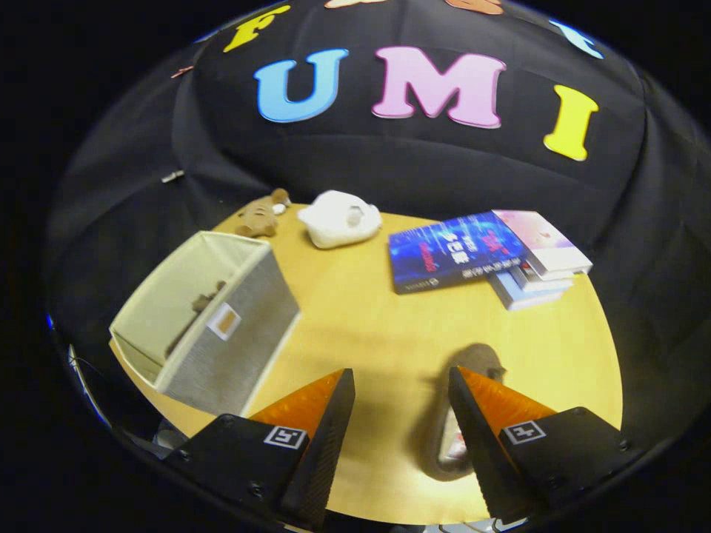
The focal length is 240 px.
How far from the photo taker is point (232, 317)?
10.53 inches

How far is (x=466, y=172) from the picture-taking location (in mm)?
611

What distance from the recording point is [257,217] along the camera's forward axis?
653 mm

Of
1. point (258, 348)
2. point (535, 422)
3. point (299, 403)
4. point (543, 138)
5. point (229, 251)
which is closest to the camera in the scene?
point (535, 422)

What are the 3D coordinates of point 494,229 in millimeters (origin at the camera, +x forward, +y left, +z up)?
(448, -289, 95)

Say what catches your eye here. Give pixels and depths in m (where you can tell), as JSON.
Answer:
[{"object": "shoe", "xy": [455, 437]}, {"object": "round wooden table", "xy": [364, 326], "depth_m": 0.407}]

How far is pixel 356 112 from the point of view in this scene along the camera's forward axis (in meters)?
0.577

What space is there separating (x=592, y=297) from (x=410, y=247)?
0.472 metres

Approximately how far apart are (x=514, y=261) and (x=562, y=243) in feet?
0.517

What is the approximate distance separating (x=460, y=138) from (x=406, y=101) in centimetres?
19.4

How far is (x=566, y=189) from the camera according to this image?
0.512 meters

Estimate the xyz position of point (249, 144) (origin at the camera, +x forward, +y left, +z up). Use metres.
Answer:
(0.754, 0.431, 0.526)

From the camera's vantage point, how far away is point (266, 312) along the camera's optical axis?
335 mm

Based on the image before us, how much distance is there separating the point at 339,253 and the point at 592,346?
60.9 cm

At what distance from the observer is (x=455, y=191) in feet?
2.184

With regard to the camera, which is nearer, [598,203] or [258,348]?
[258,348]

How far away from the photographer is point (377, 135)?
2.018 ft

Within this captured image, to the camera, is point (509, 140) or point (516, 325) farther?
point (509, 140)
